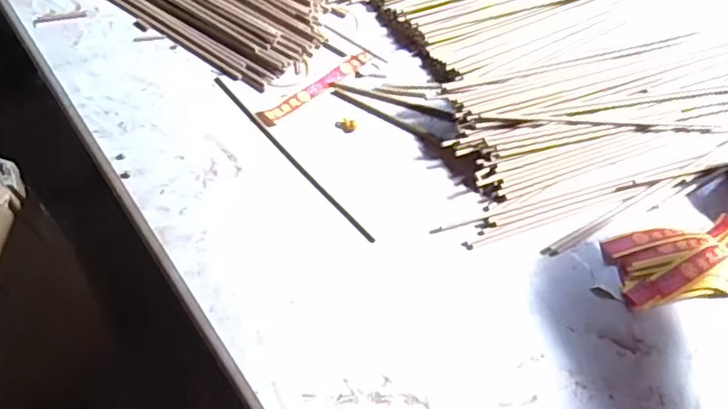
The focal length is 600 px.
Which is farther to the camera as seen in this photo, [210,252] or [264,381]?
[210,252]

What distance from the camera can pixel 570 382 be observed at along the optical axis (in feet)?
1.293

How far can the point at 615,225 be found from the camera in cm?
46.5

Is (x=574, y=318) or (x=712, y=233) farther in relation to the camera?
(x=712, y=233)

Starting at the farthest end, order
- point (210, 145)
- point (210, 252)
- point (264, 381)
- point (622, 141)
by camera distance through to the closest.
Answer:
point (622, 141)
point (210, 145)
point (210, 252)
point (264, 381)

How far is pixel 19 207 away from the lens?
0.484 m

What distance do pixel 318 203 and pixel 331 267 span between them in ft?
0.172

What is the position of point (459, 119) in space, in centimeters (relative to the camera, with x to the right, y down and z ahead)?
(7.3, -6.6, 47.5)

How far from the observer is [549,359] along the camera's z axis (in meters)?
0.402

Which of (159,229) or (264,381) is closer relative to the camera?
(264,381)

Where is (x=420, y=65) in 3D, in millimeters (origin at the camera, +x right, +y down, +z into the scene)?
(49, -123, 534)

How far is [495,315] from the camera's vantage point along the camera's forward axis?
1.361 feet

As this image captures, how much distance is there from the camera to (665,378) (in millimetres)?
407

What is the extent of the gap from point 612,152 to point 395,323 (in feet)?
0.768

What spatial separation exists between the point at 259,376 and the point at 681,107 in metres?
0.418

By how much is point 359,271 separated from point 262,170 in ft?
0.362

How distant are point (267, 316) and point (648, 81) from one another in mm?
387

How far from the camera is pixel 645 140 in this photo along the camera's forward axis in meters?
0.509

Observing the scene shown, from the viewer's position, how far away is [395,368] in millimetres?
382

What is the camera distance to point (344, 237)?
43.0cm

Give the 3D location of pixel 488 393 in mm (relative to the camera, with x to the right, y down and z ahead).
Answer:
(77, 119, 383)

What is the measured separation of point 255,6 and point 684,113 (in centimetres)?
38.1

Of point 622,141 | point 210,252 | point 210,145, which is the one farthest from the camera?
point 622,141
